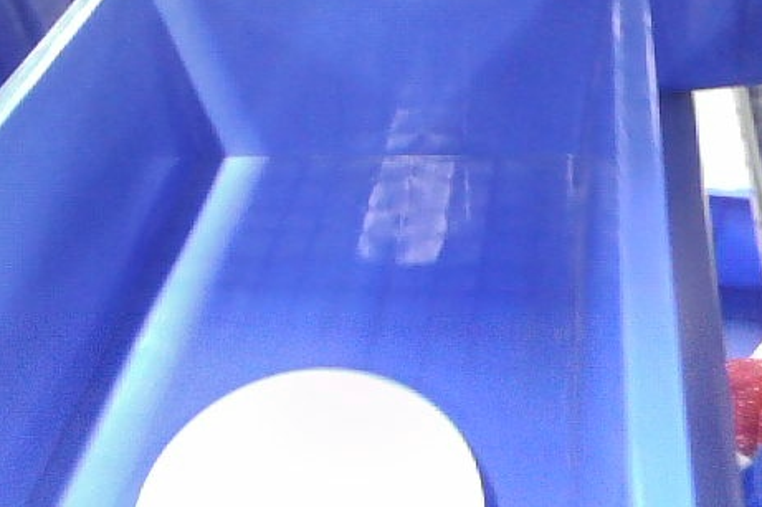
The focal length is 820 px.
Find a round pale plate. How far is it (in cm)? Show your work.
Pixel: (309, 461)
Edges: (140, 496), (471, 449)
Size in the image = sqrt((471 - 140)^2 + (496 - 449)^2) = 334 px
Real size: about 18.0 cm
Depth = focal length * real size / size in the image = 820 * 18.0 / 334 = 44.2 cm
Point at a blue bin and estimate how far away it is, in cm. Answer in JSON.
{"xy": [640, 312], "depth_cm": 29.9}
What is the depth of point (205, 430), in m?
0.468
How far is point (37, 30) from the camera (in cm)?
67.1
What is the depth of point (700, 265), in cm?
52.7
